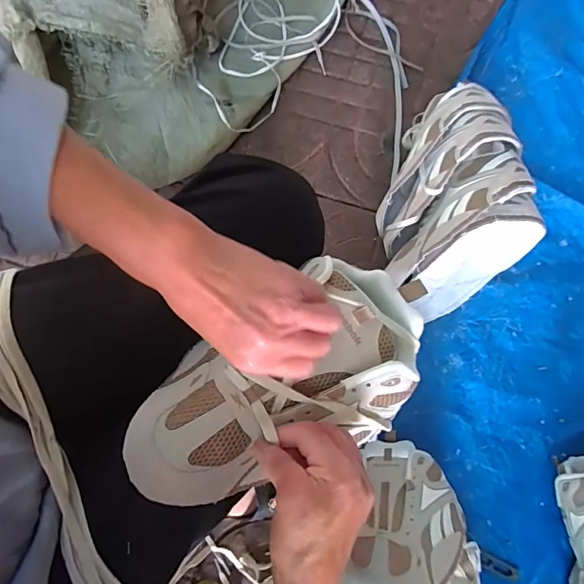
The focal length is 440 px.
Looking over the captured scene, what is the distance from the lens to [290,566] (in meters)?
0.250

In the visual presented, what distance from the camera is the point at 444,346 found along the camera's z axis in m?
0.705

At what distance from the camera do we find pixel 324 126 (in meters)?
0.757

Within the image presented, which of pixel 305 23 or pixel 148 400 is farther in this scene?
pixel 305 23

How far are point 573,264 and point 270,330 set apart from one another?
0.676m

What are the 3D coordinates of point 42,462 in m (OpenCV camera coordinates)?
(-0.188, 0.128, 0.325)

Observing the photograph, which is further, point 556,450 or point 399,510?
point 556,450

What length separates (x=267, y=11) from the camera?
29.95 inches

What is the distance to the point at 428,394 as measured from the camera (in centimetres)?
68.8

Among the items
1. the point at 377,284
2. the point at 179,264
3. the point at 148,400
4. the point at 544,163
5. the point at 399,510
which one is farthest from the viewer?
the point at 544,163

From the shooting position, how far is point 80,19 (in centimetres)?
65.0

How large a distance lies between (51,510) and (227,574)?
1.399 ft

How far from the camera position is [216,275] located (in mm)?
251

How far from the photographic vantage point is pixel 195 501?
1.017 ft

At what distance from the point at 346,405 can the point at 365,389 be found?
19mm

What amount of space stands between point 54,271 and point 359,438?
0.281m

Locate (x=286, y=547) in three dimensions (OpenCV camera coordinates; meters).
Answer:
(-0.004, 0.147, 0.253)

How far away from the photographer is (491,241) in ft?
2.295

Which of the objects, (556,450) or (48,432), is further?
(556,450)

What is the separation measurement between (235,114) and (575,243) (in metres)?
0.596

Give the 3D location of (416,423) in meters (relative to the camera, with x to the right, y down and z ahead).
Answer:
(0.188, 0.201, 0.676)

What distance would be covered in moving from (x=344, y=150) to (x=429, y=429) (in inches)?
18.51

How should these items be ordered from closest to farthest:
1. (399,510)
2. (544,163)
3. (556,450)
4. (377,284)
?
1. (377,284)
2. (399,510)
3. (556,450)
4. (544,163)
